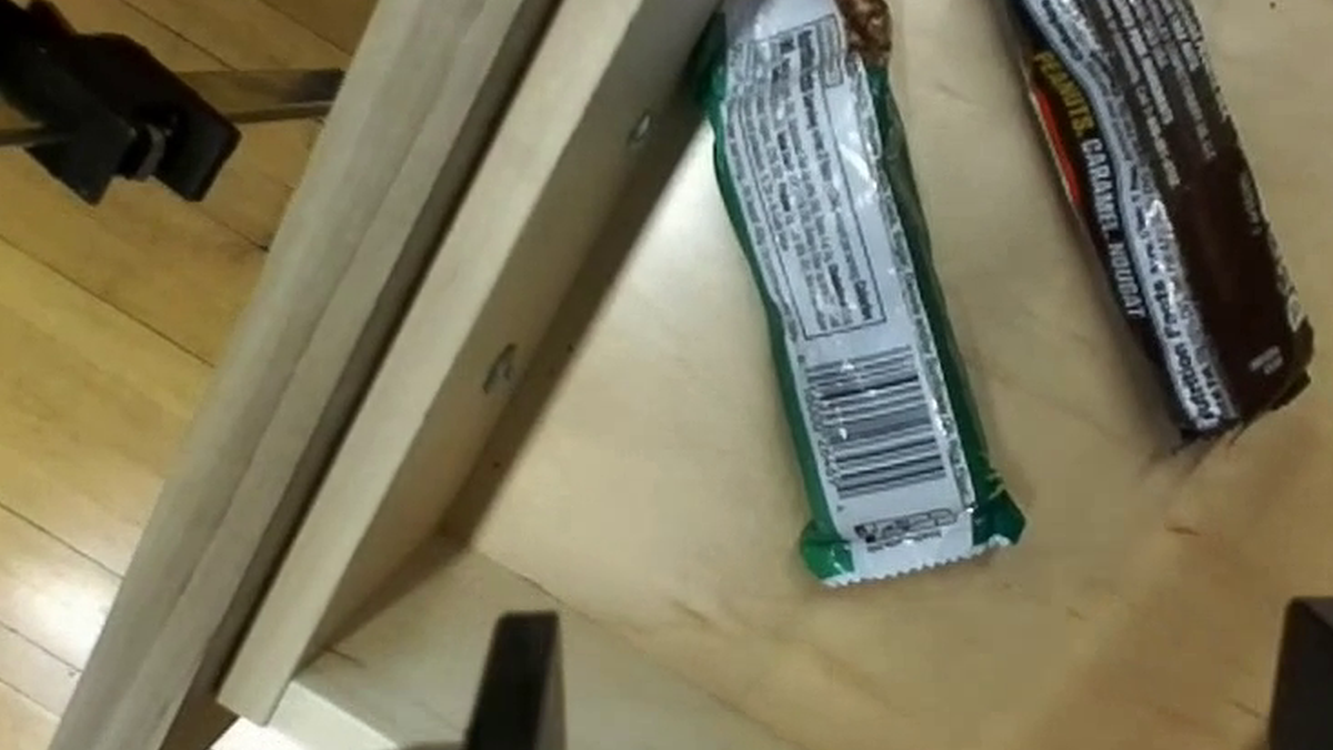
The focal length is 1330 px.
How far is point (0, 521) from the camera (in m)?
1.210
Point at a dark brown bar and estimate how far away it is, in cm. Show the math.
Location: (1150, 141)
Endpoints: (1061, 172), (1227, 112)
Apparent span = sqrt((1227 - 1061)**2 + (172 - 112)**2) = 177 px
True span ~ 3.6 cm
Depth = focal length * true span / apparent span = 1330 * 3.6 / 177 = 27.1 cm
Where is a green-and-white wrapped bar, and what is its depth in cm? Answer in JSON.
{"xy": [859, 286], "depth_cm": 28.6}
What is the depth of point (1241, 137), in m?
0.287
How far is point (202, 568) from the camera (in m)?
0.241
